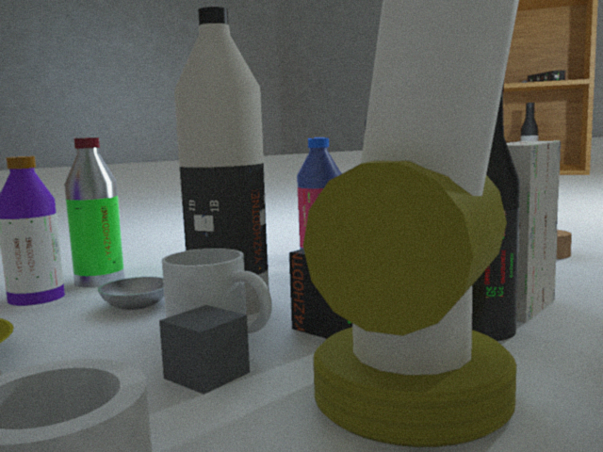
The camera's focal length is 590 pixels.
Input: Now find how far the bowl at pixel (x=131, y=289) is from the cube at pixel (x=204, y=347). I need it in cm. No need to be exact. Format: JSON
Output: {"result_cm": 29}
Input: Estimate the extra distance from the camera to the cube at pixel (x=204, y=347) compared with the surface at (x=57, y=387). I need it in cm. No need to be exact. Format: JSON
Output: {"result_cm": 6}
Input: Find which of the surface at (x=412, y=0) and the bottle at pixel (x=93, y=217) lies farther from the camera. Format: JSON
Output: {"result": "bottle at pixel (x=93, y=217)"}
Input: The surface at (x=552, y=13) or the bowl at pixel (x=131, y=289), farther from camera? Format: JSON
Output: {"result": "surface at (x=552, y=13)"}
Input: Which is at less depth: the surface at (x=50, y=266) or the surface at (x=524, y=233)? Format: JSON
Output: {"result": "surface at (x=524, y=233)"}
